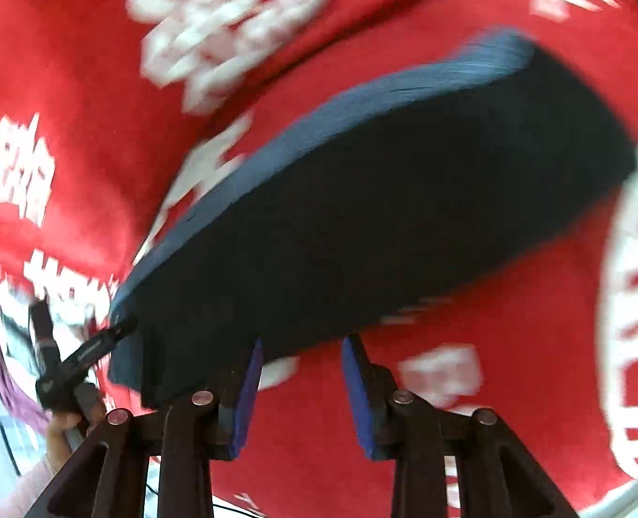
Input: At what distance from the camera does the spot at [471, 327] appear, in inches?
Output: 5.0
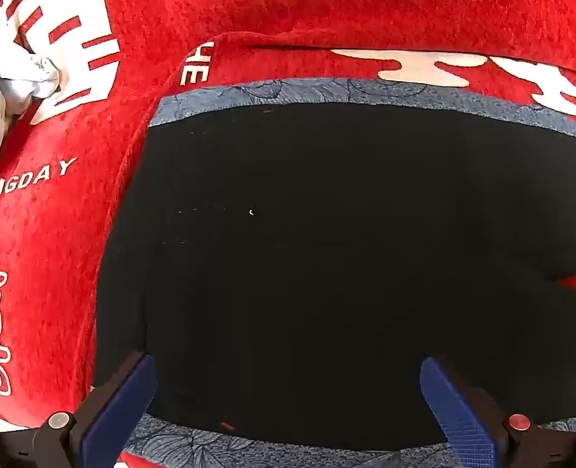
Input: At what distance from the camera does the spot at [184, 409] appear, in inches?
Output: 7.3
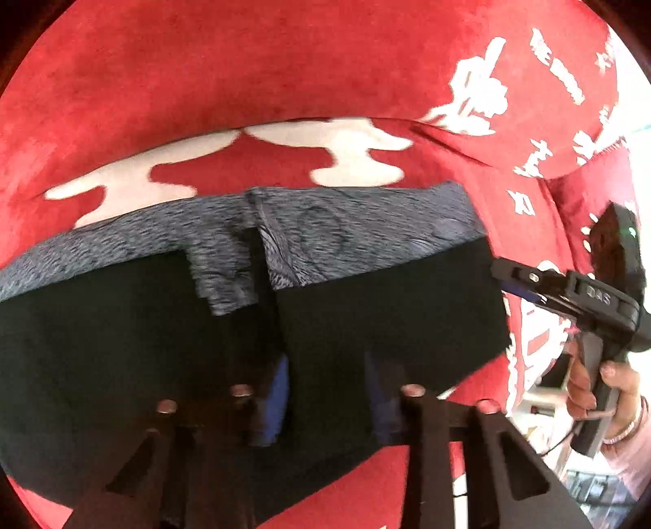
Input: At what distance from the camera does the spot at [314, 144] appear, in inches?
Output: 8.0
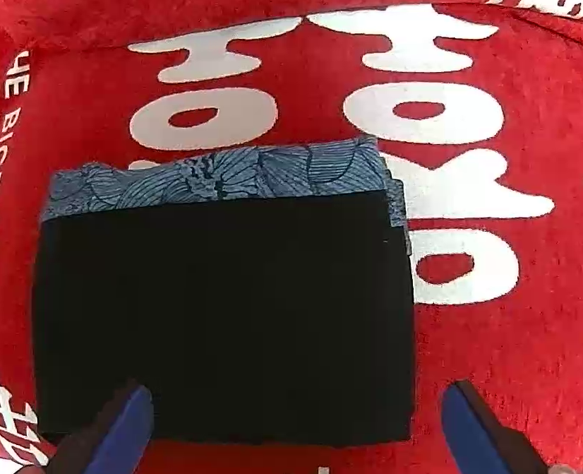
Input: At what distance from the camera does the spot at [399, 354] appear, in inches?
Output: 9.6
